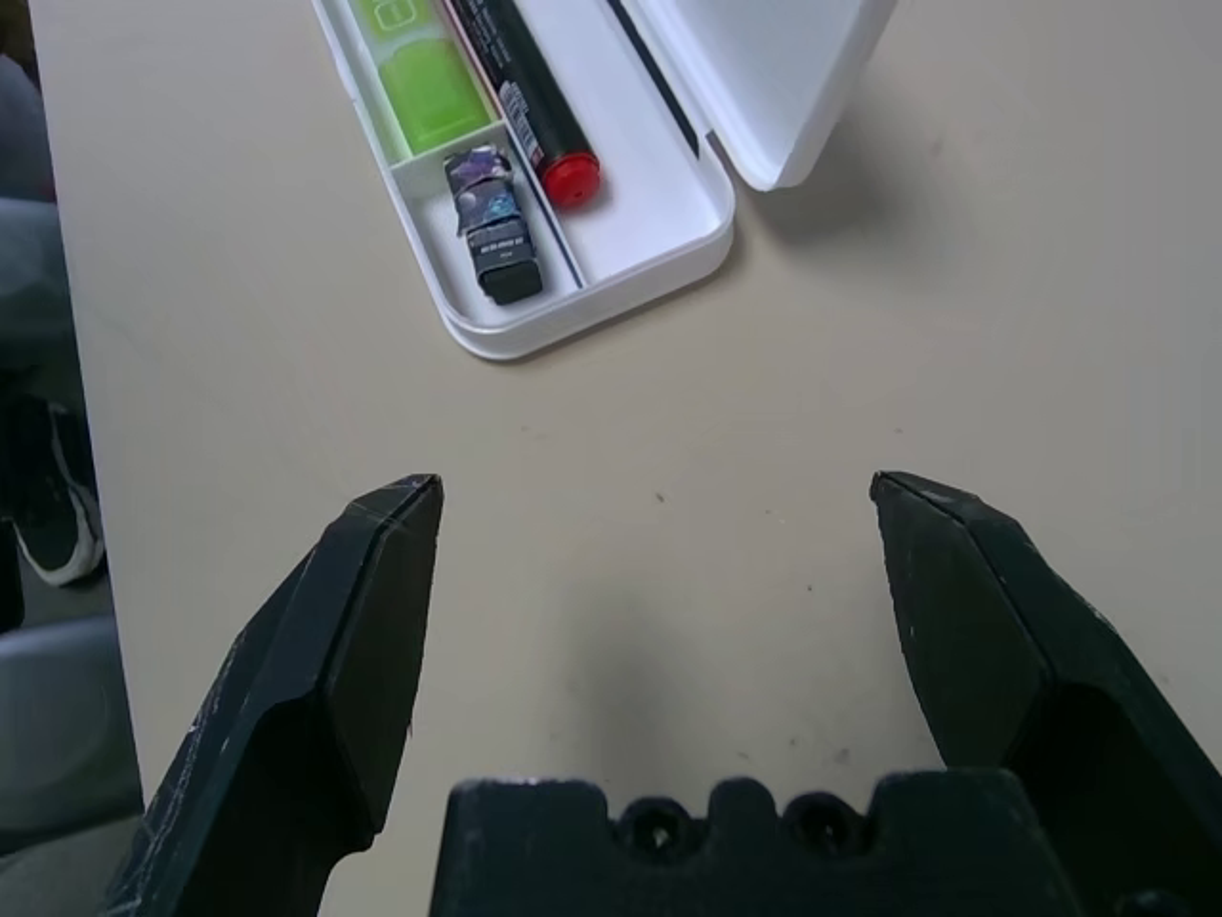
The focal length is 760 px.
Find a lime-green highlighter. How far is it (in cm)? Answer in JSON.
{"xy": [434, 96], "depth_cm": 21.8}
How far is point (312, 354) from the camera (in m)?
0.213
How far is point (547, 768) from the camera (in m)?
0.174
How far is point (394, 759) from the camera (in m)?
0.094
